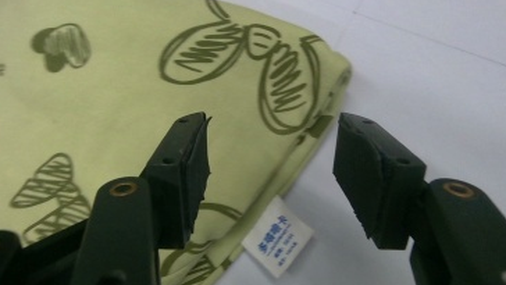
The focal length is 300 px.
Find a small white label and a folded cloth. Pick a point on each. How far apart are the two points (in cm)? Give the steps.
Small white label: pixel (277, 235), depth ≈ 13.2 cm
Folded cloth: pixel (93, 100), depth ≈ 14.6 cm
Difference across the image ≈ 10.6 cm
Depth difference = 14.6 - 13.2 = 1.4 cm
Straight-line distance = √(difference across the image² + depth difference²) = √(10.6² + 1.4²) = 10.7 cm
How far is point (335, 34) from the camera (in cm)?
16.9
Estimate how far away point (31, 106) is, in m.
0.15
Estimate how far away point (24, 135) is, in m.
0.15
